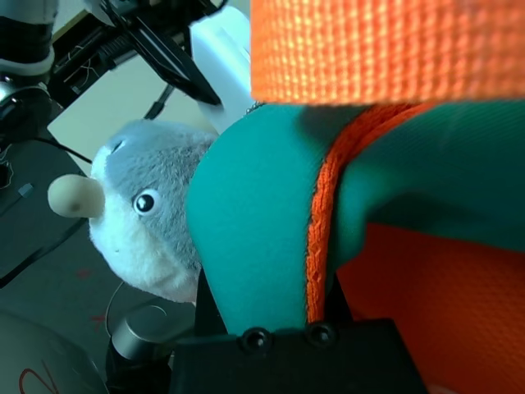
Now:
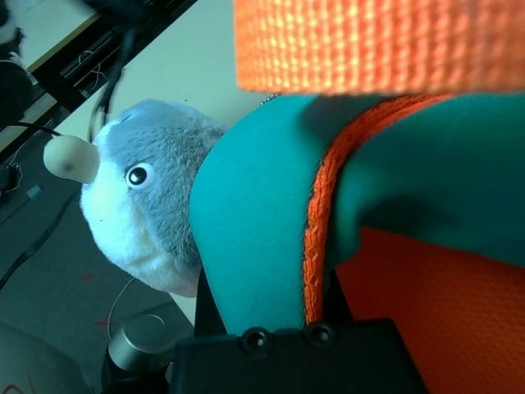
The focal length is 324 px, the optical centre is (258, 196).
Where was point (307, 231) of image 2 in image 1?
moved
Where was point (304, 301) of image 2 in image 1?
moved
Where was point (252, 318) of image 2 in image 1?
moved
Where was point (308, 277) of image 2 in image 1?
moved
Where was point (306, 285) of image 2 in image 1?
moved
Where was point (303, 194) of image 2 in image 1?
moved
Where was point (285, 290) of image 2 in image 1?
moved
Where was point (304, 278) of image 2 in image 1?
moved
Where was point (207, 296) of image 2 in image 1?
on the gripper
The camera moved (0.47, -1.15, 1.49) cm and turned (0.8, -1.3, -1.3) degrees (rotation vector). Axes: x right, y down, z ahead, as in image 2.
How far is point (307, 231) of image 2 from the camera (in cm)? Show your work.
Same point in image 1: it moved, so can't triangulate
Depth ≈ 7.2 cm
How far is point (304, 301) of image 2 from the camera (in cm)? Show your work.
Same point in image 1: it moved, so can't triangulate
Depth ≈ 7.4 cm
